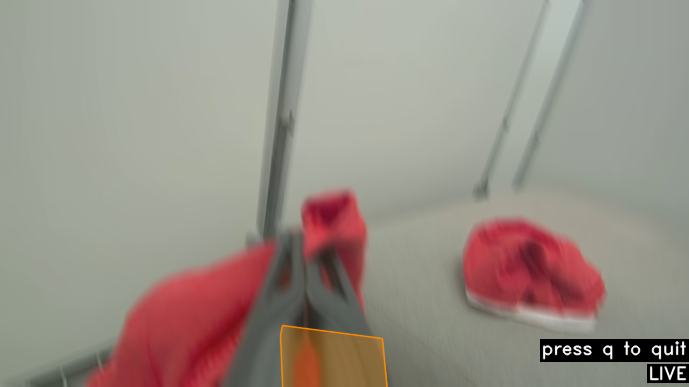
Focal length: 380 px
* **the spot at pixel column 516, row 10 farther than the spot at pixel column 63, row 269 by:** 69 cm
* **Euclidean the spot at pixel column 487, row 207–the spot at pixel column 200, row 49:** 68 cm
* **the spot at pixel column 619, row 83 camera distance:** 123 cm
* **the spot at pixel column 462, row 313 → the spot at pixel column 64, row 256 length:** 60 cm
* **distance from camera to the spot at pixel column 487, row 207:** 89 cm
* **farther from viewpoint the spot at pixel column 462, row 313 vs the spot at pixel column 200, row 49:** the spot at pixel column 200, row 49
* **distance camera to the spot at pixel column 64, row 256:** 55 cm
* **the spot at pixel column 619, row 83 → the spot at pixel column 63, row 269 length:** 154 cm
